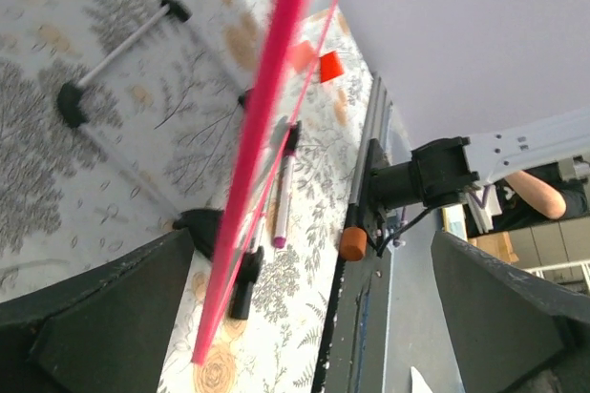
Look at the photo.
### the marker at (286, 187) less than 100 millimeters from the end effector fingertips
no

